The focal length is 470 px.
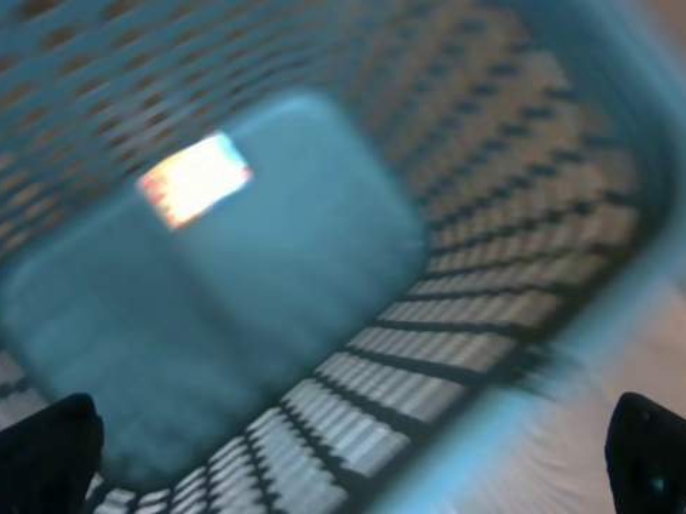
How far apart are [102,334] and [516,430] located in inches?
13.08

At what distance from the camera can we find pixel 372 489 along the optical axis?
7.52 inches

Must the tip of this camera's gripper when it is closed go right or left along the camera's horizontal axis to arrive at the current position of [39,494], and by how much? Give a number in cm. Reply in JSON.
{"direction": "left", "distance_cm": 4.8}

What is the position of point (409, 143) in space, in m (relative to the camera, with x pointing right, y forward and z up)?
(0.058, 0.410, 0.100)

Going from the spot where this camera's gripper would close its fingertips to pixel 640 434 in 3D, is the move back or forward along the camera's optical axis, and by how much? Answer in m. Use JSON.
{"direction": "back", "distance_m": 0.018}

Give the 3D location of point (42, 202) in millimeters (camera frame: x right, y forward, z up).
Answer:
(-225, 338, 41)

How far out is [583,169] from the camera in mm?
281

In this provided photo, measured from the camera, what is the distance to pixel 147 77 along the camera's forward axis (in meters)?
0.304

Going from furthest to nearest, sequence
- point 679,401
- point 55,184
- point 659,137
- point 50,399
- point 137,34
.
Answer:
point 679,401
point 50,399
point 55,184
point 137,34
point 659,137

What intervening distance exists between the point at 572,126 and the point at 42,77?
0.303 metres

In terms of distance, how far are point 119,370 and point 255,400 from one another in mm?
116

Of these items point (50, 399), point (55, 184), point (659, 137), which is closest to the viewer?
point (659, 137)

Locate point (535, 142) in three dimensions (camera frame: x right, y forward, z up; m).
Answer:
(0.125, 0.305, 0.075)

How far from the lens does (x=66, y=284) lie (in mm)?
378

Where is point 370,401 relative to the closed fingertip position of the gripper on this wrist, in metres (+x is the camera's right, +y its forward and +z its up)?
(0.020, 0.177, -0.051)

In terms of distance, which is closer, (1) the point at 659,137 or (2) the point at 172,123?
(1) the point at 659,137

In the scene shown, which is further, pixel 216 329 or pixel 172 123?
pixel 216 329

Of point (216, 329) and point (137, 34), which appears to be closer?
point (137, 34)

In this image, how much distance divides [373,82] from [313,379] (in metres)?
0.258

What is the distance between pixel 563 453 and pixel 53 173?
1.751 ft

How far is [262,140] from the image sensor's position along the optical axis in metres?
0.441

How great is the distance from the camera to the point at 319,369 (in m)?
0.405

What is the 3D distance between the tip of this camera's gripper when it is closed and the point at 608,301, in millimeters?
165

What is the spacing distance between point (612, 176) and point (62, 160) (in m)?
0.351

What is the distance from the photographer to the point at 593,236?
26.5 centimetres

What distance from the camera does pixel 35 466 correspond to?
72 millimetres

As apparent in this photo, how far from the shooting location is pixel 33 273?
0.372 metres
